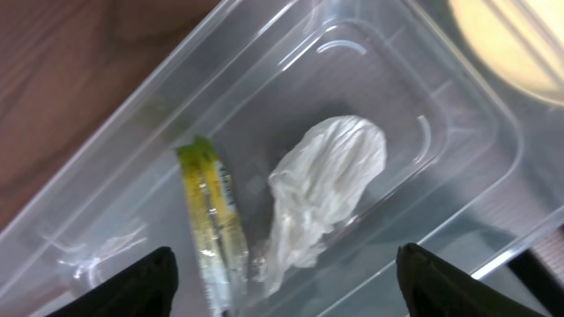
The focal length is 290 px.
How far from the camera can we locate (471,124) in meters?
0.184

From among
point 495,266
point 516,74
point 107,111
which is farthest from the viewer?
point 107,111

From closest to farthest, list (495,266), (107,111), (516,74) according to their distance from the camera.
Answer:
(516,74) < (495,266) < (107,111)

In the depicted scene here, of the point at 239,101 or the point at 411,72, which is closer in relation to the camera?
the point at 411,72

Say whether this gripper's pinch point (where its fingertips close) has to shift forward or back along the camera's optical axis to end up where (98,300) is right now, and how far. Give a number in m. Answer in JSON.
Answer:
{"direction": "back", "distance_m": 0.033}

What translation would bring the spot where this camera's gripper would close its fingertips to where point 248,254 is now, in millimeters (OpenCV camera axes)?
(-25, 35, 109)

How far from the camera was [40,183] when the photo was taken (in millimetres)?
241

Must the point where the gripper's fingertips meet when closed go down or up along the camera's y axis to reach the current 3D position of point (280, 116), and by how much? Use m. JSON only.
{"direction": "up", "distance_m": 0.064}

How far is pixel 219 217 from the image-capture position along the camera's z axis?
17.7 centimetres

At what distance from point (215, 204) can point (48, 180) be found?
0.169 metres

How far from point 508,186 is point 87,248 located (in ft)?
1.067

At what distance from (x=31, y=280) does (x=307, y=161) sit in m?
0.274

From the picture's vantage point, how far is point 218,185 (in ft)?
0.590

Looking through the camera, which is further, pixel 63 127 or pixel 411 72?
pixel 63 127

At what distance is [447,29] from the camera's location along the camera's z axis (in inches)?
7.14

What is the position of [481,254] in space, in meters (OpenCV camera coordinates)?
(0.136, 0.066, 0.195)

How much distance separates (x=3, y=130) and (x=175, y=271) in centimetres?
25.2

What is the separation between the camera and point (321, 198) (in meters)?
0.171

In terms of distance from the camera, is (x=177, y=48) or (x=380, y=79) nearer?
(x=380, y=79)

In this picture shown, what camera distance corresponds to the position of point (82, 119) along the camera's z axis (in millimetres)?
227

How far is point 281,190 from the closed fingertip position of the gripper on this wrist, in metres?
0.077

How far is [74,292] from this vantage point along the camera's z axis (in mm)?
247

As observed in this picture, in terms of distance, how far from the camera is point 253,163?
210 millimetres

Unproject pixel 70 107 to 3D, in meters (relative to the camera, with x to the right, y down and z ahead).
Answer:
(-0.173, -0.041, 0.228)

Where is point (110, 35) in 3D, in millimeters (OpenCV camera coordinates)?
(-132, -94, 216)

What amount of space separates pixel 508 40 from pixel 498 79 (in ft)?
0.077

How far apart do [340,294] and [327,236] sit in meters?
0.047
